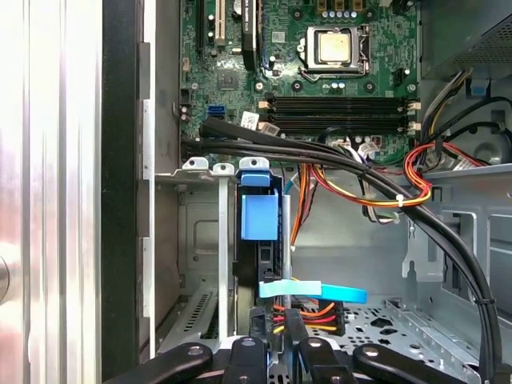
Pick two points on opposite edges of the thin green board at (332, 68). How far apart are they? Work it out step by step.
Actual span ≈ 23.6 cm
Edges: (190, 68), (416, 68)
Apparent span = 416 - 190 = 226 px
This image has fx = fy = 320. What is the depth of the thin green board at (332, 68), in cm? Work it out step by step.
Distance from the camera = focal length * actual span / apparent span = 320 * 23.6 / 226 = 33.4 cm
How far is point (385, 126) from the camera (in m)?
0.32
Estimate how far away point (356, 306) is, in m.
0.34
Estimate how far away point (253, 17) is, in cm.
25.8
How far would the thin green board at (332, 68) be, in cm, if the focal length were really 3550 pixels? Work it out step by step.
Distance from the camera = focal length * actual span / apparent span = 3550 * 23.6 / 226 = 370.7 cm
